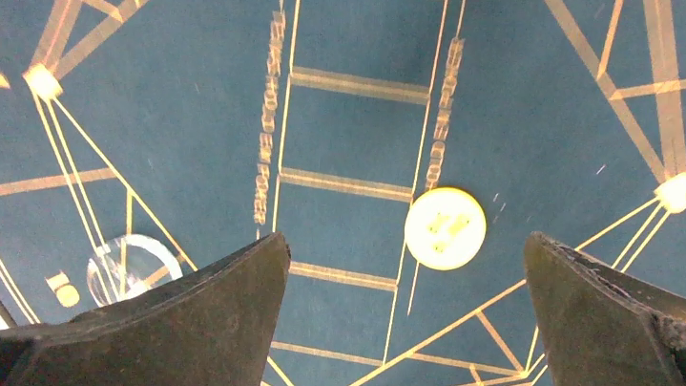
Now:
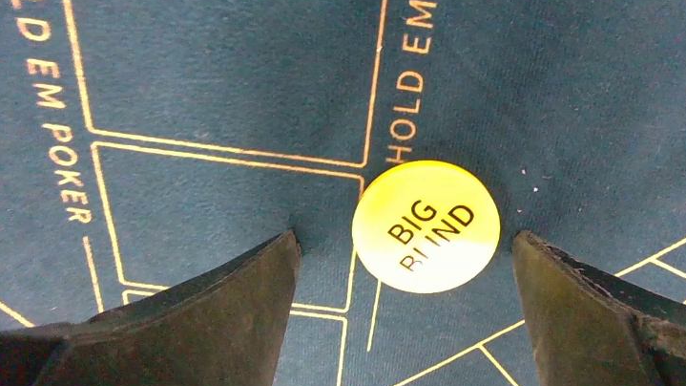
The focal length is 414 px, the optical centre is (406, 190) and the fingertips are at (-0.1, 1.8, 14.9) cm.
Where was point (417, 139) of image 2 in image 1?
[441, 177]
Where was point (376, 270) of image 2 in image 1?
[417, 254]
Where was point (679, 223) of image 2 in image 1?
[583, 229]
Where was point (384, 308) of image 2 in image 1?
[420, 280]
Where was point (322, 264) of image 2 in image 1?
[385, 251]
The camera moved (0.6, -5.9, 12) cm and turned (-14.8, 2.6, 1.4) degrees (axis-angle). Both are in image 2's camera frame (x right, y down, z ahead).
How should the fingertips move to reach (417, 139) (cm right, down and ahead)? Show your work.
In image 1: (441, 177)
Lens distortion: small
Without the rotation = (441, 177) rotated by (14.8, -2.6, -1.4) degrees = (421, 66)
Shift in y = 66 − 139 = -73 px
Pixels from centre = 66 − 190 = -124 px
Depth = (focal length × move down − pixels from centre × move ahead) ÷ shift = (414 × (-5.9) − (-124) × 12) ÷ (-73) = (-2442.6 − (-1488)) ÷ (-73) = -954.6 ÷ (-73) = 13.1 cm
Right of the camera = (x − centre x) × depth ÷ focal length = (417 − 406) × 13.1 ÷ 414 = 0.3 cm
Down from the camera = (y − centre y) × depth ÷ focal length = (139 − 190) × 13.1 ÷ 414 = -1.6 cm
Offset = (right, down, depth) − fingertips = (0.3, -1.6, 13.1) − (-0.1, 1.8, 14.9) = (0.4, -3.4, -1.8) cm
Between the fingers? no
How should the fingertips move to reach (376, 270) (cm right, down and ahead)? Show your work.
In image 1: (417, 254)
Lens distortion: small
Without the rotation = (417, 254) rotated by (14.8, -2.6, -1.4) degrees = (398, 146)
Shift in y = 146 − 270 = -124 px
Pixels from centre = 146 − 190 = -44 px
Depth = (focal length × move down − pixels from centre × move ahead) ÷ shift = (414 × (-5.9) − (-44) × 12) ÷ (-124) = (-2442.6 − (-528)) ÷ (-124) = -1914.6 ÷ (-124) = 15.4 cm
Right of the camera = (x − centre x) × depth ÷ focal length = (376 − 406) × 15.4 ÷ 414 = -1.1 cm
Down from the camera = (y − centre y) × depth ÷ focal length = (270 − 190) × 15.4 ÷ 414 = 3.0 cm
Offset = (right, down, depth) − fingertips = (-1.1, 3.0, 15.4) − (-0.1, 1.8, 14.9) = (-1.0, 1.2, 0.5) cm
Between the fingers? maybe
